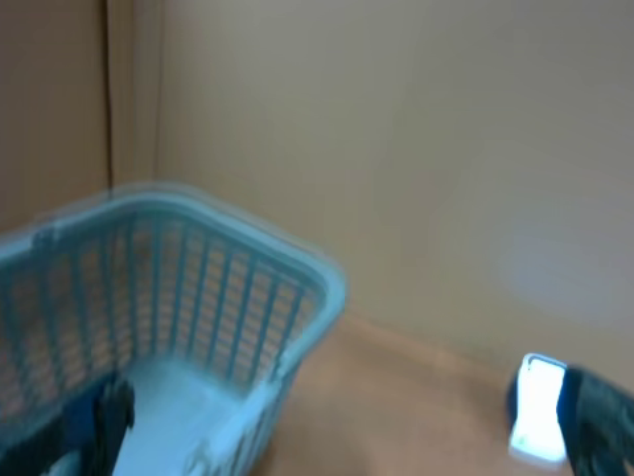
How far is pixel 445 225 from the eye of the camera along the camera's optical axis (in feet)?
2.441

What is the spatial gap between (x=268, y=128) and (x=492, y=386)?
62.6 centimetres

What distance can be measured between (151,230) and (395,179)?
40.1 centimetres

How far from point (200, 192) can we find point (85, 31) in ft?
1.074

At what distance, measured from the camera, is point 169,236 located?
0.561 meters

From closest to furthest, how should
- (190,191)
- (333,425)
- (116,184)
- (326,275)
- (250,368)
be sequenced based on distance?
(326,275) → (250,368) → (333,425) → (116,184) → (190,191)

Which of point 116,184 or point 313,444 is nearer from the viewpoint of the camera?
point 313,444

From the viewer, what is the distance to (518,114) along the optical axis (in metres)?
0.631

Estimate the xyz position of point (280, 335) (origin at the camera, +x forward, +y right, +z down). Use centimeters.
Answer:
(54.4, -4.5, 12.2)

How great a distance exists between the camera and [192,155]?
2.743 feet

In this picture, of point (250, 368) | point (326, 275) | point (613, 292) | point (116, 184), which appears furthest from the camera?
point (116, 184)

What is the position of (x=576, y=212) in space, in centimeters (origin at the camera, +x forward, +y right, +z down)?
(66.4, 42.1, -4.2)

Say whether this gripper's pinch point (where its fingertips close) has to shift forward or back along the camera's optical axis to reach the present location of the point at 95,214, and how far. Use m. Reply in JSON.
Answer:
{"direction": "forward", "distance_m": 0.391}

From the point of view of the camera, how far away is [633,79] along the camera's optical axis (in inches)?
22.21

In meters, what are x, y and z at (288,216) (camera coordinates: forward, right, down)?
(0.832, -0.053, -0.042)

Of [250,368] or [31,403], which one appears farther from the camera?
[250,368]

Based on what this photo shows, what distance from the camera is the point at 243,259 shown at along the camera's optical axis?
536mm

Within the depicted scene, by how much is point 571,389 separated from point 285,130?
71.2 cm

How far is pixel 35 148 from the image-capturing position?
0.635 m

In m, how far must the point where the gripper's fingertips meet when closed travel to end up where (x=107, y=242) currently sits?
0.477

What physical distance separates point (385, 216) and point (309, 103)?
0.771 ft

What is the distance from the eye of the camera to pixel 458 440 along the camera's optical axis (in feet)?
2.171

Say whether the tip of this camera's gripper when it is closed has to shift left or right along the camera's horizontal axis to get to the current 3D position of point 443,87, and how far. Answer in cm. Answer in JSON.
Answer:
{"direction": "right", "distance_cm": 19.0}

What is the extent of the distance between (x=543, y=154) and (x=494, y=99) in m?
0.115

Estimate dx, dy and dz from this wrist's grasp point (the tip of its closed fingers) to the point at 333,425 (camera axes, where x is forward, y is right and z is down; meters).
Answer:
(0.554, 0.021, 0.250)

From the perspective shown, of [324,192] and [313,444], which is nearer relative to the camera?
[313,444]

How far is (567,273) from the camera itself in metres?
0.713
